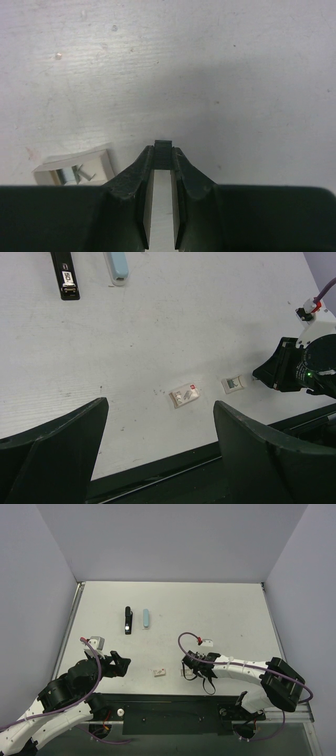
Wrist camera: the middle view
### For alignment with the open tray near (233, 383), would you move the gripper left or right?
I'm going with right.

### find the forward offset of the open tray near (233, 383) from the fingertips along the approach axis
Approximately 20 cm.

